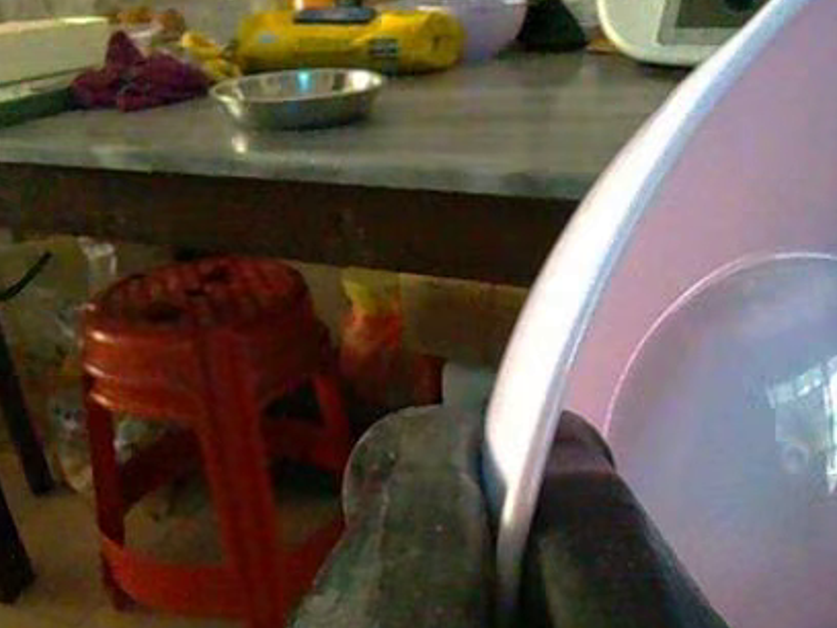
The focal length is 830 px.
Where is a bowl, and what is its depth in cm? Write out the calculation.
Position in the image: (257, 105)
Opposite edges: (214, 98), (376, 98)
Size in the image = 376 − 214 = 162 px
True size ≈ 14.0 cm
Depth = focal length × true size / size in the image = 830 × 14.0 / 162 = 71.7 cm
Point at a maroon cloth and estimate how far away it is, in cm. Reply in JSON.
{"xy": [134, 81], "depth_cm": 84.3}
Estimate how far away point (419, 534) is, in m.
0.065
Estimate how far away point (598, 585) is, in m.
0.063
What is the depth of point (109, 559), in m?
1.117
